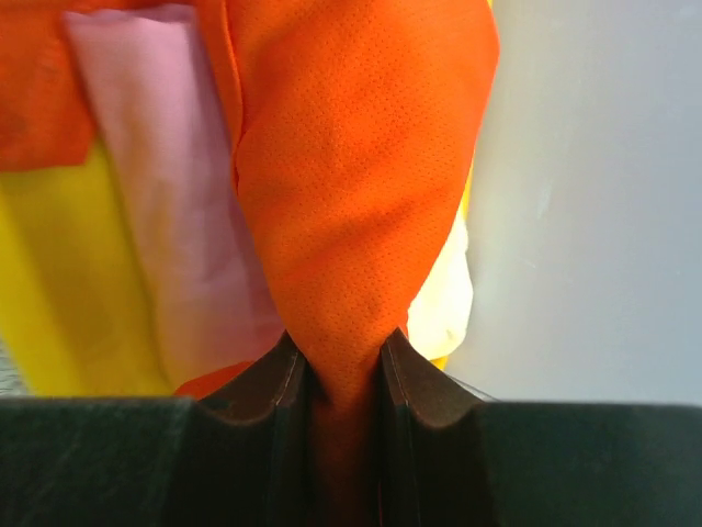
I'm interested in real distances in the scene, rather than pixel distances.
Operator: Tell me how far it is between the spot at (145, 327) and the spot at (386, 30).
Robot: 15.5 cm
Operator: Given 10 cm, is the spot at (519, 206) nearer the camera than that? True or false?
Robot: false
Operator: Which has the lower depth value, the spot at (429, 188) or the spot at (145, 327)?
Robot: the spot at (429, 188)
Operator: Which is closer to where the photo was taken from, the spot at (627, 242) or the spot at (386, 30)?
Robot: the spot at (386, 30)
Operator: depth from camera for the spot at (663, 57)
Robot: 19.9 cm
